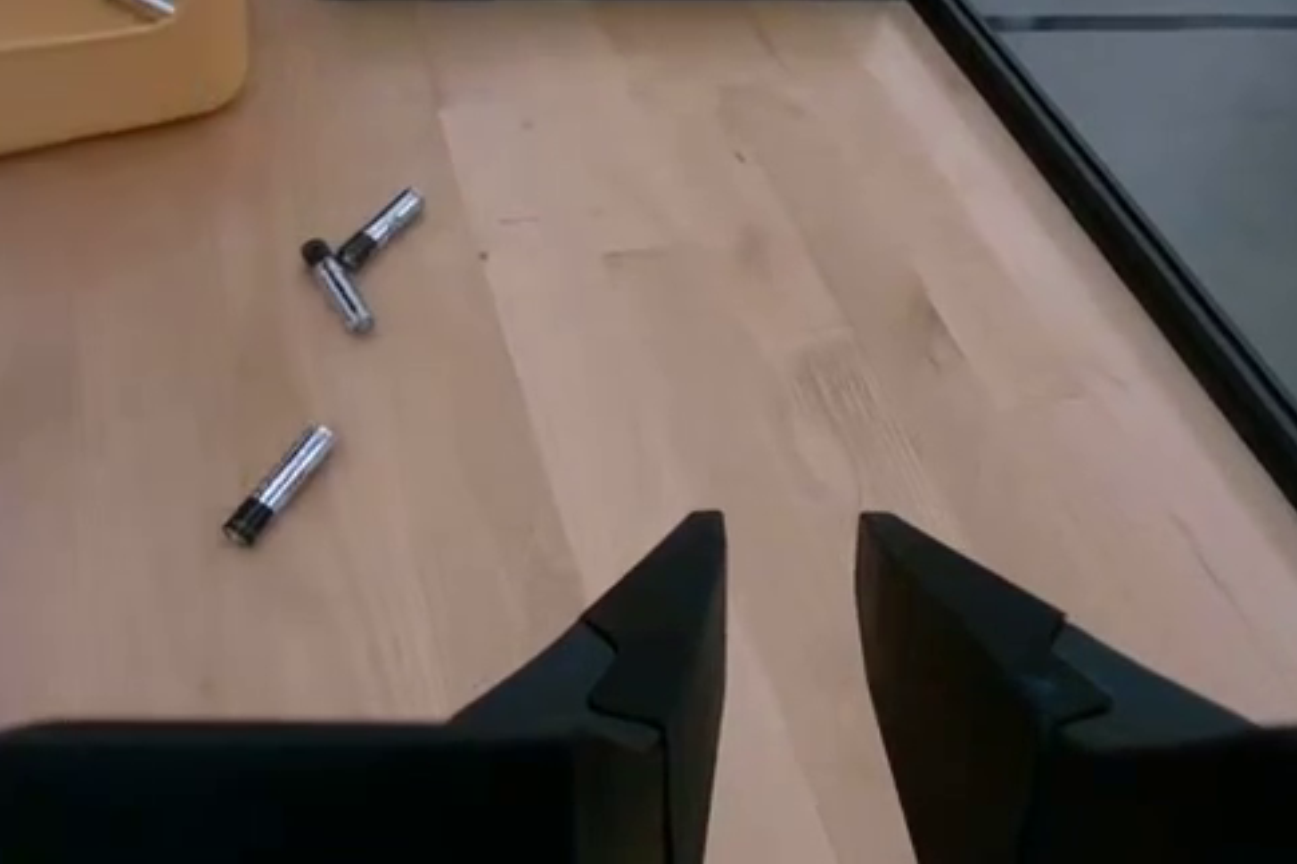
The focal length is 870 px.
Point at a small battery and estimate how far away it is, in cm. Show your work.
Position in the image: (247, 520)
Edges: (233, 540), (327, 431)
Size in pixels = √((327 - 233)² + (540 - 431)²) = 144 px
Physical size ≈ 4.3 cm
Depth = focal length · physical size / size in pixels = 870 · 4.3 / 144 = 26.0 cm
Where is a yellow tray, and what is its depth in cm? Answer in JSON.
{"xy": [4, 65], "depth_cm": 29.2}
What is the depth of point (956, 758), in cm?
7.4
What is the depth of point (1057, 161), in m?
0.458
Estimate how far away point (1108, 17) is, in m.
2.440
